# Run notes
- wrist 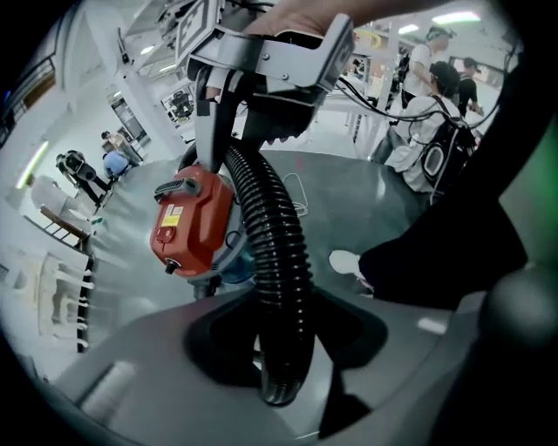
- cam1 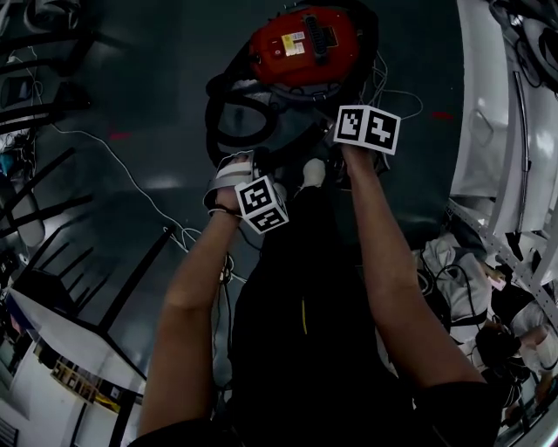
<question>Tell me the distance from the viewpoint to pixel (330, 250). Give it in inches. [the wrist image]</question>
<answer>23.0</answer>
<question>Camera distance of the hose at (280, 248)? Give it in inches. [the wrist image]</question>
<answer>3.1</answer>
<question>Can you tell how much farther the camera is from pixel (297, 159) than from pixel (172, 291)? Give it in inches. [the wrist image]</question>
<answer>13.3</answer>
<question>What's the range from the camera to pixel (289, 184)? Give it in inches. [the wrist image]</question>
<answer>32.0</answer>
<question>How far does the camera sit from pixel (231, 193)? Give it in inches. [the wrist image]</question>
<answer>12.9</answer>
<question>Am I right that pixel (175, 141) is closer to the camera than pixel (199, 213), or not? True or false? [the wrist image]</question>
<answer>False.</answer>
